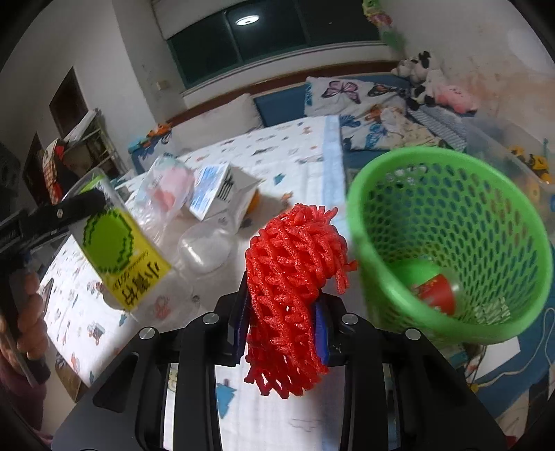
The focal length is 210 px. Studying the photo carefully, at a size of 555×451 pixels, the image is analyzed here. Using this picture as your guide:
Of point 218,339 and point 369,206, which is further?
point 369,206

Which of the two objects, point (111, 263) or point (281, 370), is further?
point (111, 263)

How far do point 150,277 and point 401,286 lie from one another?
203 mm

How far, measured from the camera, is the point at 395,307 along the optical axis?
128 mm

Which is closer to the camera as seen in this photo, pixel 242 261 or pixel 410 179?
pixel 242 261

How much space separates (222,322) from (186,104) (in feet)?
7.950

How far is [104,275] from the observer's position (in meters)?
0.133

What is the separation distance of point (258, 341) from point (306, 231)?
57mm

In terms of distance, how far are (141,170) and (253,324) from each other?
1.907 metres

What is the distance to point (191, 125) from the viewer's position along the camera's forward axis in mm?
1197

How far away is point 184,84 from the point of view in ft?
5.980

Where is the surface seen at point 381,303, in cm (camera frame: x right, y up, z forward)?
(8.0, -6.2, 14.5)

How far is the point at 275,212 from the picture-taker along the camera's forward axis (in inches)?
10.30

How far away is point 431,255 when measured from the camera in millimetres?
339

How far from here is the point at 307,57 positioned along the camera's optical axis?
1468 mm

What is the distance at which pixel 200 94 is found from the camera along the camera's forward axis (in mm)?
1793

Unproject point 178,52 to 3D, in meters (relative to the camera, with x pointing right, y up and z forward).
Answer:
(-1.094, 1.862, 1.570)

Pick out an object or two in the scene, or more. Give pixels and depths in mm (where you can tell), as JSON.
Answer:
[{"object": "blue-white carton", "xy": [222, 194], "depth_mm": 206}, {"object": "red foam fruit net", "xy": [295, 277]}, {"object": "clear lid", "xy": [204, 246]}, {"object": "green mesh basket", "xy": [486, 214]}]
